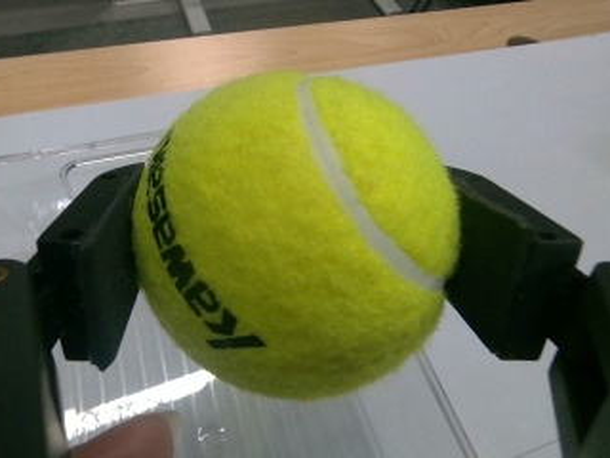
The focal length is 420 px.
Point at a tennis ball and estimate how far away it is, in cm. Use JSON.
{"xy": [296, 205], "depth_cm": 7.0}
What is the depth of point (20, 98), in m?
0.340
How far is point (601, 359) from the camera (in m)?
0.063
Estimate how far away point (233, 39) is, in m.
0.404
